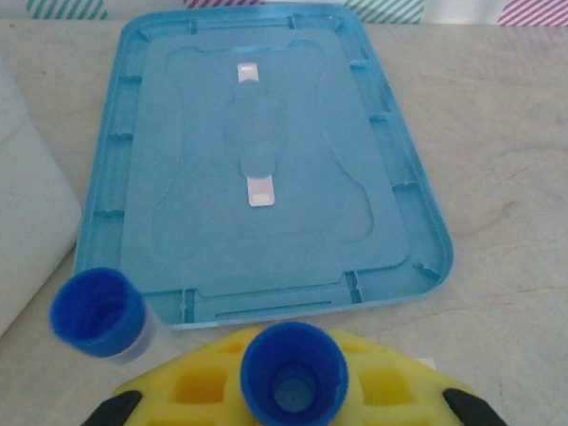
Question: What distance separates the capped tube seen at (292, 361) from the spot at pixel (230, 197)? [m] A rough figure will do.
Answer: 0.21 m

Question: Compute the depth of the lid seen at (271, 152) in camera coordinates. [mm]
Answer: 298 mm

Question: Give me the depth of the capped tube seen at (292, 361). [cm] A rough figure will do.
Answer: 7 cm

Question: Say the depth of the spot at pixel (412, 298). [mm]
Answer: 230 mm

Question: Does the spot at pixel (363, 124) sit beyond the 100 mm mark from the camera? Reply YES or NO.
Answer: YES

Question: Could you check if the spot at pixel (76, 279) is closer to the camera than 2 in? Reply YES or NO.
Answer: NO

